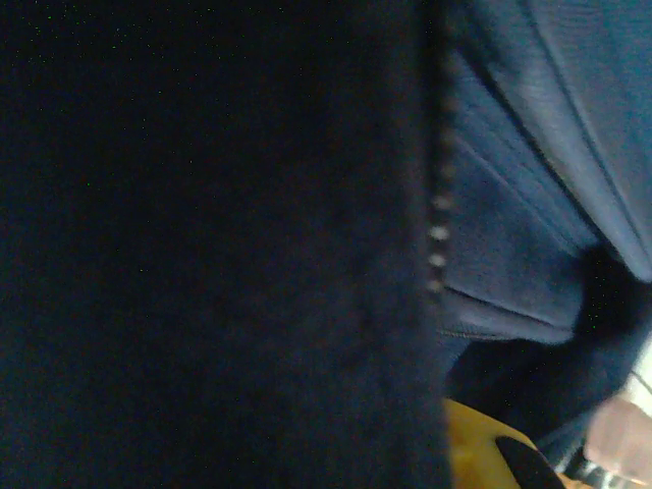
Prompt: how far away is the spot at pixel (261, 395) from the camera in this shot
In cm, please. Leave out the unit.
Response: 5.6

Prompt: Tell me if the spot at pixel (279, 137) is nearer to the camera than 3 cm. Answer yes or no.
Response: no

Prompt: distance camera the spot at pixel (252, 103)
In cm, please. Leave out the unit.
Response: 5.9

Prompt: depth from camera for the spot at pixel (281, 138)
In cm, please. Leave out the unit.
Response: 6.1

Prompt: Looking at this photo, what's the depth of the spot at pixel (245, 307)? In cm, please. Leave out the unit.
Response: 5.8

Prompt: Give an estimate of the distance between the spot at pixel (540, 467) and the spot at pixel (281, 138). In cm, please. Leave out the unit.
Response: 6.1

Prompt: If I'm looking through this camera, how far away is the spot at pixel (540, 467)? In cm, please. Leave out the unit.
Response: 5.7

